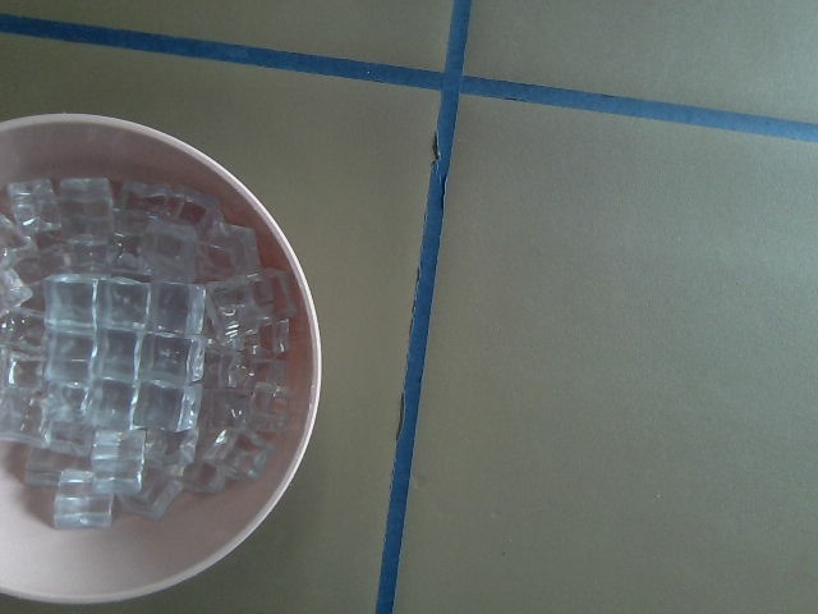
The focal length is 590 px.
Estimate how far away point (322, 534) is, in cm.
34.4
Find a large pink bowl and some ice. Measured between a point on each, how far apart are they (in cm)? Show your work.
Large pink bowl: at (137, 557), depth ≈ 27.1 cm
Ice: at (81, 505), depth ≈ 28.5 cm
Offset across the image ≈ 3.9 cm
Depth offset = 28.5 - 27.1 = 1.4 cm
Straight-line distance = √(offset across the image² + depth offset²) = √(3.9² + 1.4²) = 4.1 cm
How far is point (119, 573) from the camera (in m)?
0.261
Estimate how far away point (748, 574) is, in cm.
35.2
